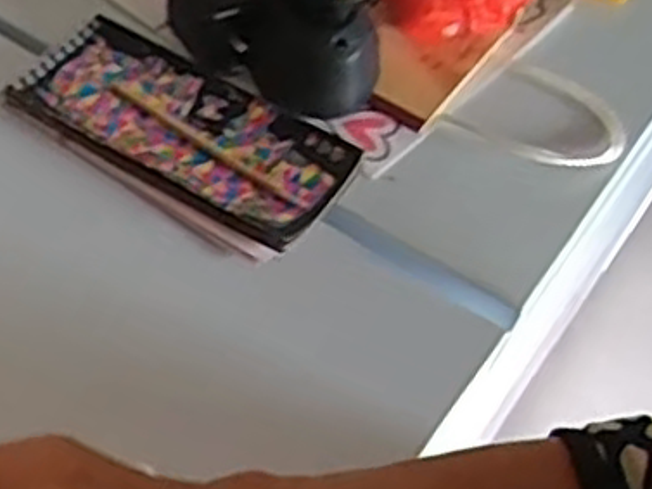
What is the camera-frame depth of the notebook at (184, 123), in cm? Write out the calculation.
Edge pixels: (38, 66), (325, 211)
Real span across the view ≈ 17.2 cm
Span in pixels = √((325 − 38)² + (211 − 66)²) = 322 px
Focal length ≈ 1080 px
Distance = focal length × real span / span in pixels = 1080 × 17.2 / 322 = 57.7 cm
